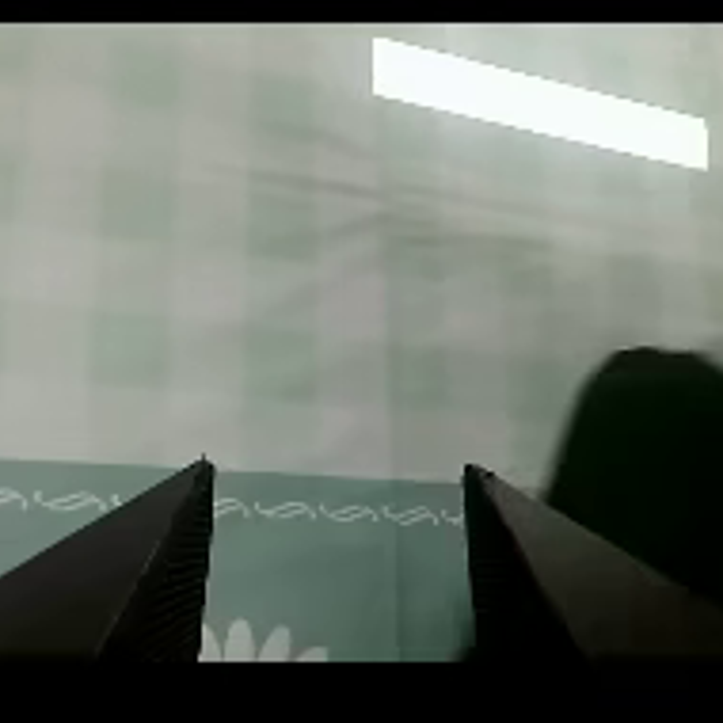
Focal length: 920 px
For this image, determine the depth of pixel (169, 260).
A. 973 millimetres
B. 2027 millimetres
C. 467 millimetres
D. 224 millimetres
C.
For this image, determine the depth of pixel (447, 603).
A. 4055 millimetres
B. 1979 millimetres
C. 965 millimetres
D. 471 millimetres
D.
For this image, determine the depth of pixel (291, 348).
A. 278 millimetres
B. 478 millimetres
B.
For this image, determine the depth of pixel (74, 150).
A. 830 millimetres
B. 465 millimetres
B.
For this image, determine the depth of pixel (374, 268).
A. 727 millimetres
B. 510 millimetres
B.
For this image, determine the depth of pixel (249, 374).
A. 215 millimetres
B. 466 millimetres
B.
